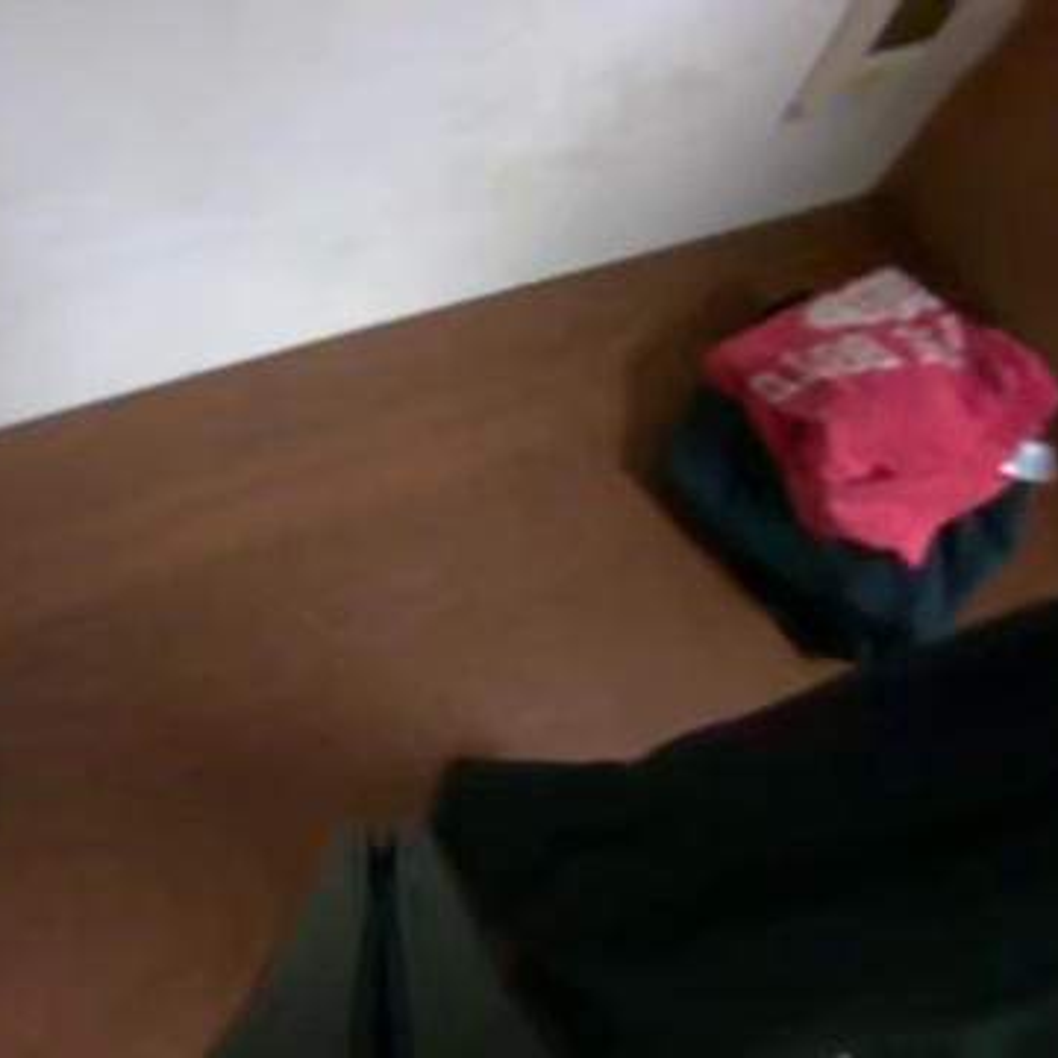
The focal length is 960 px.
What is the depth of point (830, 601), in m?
0.657
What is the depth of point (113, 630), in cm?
60.8
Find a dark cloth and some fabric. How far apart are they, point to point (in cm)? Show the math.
Dark cloth: pixel (856, 603), depth ≈ 64.7 cm
Fabric: pixel (891, 392), depth ≈ 65.2 cm
Difference across the image ≈ 14.8 cm
Depth difference = 65.2 − 64.7 = 0.5 cm
Total distance = √(difference across the image² + depth difference²) = √(14.8² + 0.5²) = 14.8 cm
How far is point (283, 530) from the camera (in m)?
0.666
